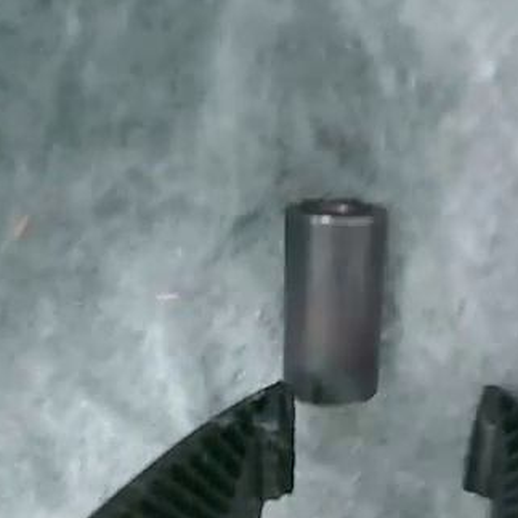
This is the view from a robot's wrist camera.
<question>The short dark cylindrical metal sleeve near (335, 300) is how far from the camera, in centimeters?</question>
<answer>13.5cm</answer>
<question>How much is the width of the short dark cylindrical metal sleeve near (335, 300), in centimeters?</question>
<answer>1.9cm</answer>
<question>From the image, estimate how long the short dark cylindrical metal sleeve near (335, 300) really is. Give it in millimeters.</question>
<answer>39mm</answer>
